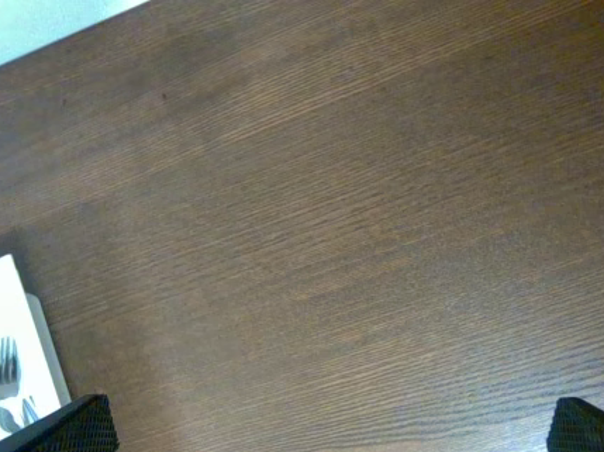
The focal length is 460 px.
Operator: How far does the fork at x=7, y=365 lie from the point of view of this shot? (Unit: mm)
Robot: Approx. 361mm.
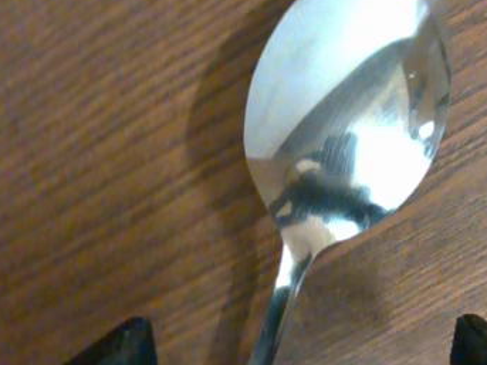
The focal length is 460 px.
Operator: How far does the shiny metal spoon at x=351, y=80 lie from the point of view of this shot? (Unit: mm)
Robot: Approx. 94mm.
